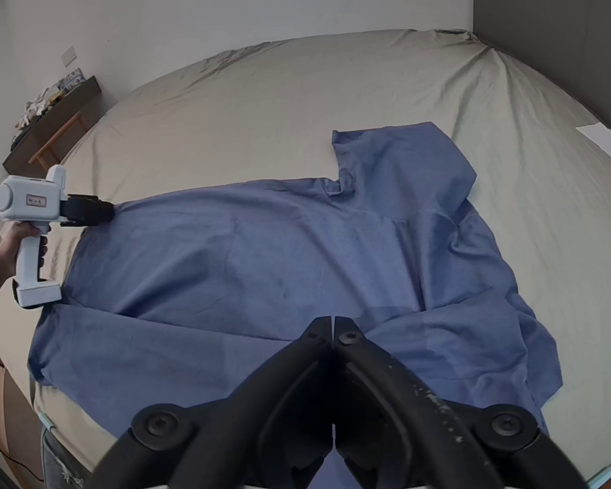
<question>is the spot at (171,346) more distant from the lens than the spot at (484,85)</question>
<answer>nope</answer>
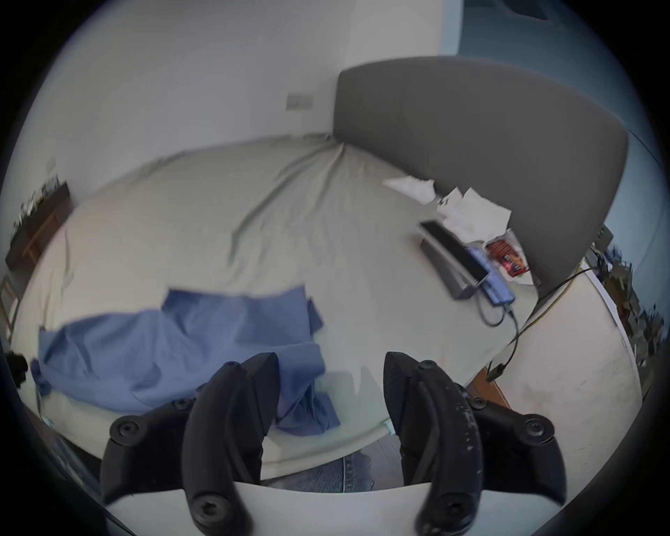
<question>is the spot at (175,193) more distant from the lens than the spot at (425,344)</question>
<answer>yep</answer>
